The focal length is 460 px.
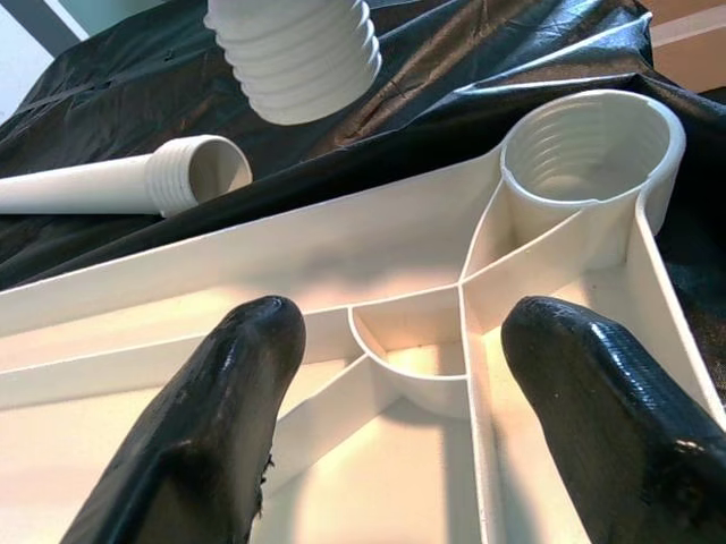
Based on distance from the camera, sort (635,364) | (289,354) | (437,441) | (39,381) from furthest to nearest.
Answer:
(39,381), (437,441), (289,354), (635,364)

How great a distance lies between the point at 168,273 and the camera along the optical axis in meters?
0.213

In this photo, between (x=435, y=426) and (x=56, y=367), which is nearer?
(x=435, y=426)

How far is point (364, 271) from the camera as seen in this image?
0.561 ft

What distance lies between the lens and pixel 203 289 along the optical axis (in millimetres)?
204

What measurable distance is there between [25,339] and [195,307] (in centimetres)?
9.2

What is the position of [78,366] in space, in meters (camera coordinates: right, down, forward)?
(-0.136, 0.046, 0.217)

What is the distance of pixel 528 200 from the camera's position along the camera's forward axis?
12.9cm

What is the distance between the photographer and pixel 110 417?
18.4 cm

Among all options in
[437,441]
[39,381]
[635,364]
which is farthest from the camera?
[39,381]

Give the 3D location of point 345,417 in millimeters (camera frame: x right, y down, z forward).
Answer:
(-6, 44, 137)

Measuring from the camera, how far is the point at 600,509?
2.76 inches

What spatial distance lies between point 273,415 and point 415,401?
0.188ft

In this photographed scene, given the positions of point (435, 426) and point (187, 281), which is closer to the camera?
point (435, 426)

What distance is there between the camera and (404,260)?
0.541 ft

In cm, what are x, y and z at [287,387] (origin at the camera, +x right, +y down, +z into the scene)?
(-1.7, 2.5, 9.9)

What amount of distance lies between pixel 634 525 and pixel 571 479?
0.018 meters

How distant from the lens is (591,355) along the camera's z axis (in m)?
0.067

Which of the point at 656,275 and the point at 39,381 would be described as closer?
the point at 656,275

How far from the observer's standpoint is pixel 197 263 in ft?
0.669

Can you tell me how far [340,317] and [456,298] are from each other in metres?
0.044

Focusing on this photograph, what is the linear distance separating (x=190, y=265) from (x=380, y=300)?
0.317 feet

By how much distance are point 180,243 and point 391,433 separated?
0.441 ft
